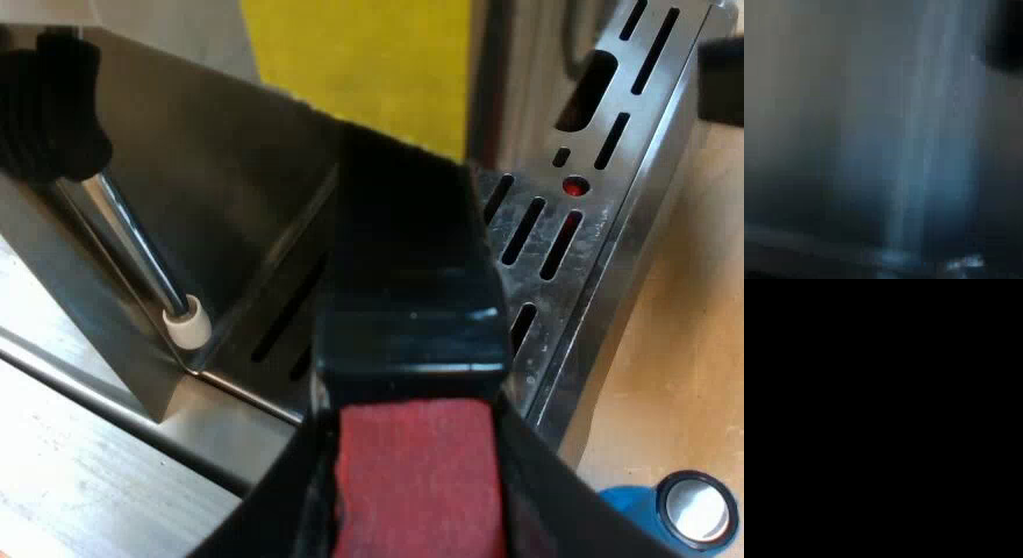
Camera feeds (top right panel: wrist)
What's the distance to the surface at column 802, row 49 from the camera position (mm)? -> 235mm
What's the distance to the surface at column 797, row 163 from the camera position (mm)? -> 259mm
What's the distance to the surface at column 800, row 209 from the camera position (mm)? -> 269mm
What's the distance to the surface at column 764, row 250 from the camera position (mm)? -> 267mm
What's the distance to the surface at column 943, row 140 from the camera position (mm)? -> 248mm
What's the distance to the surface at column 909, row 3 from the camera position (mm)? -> 224mm
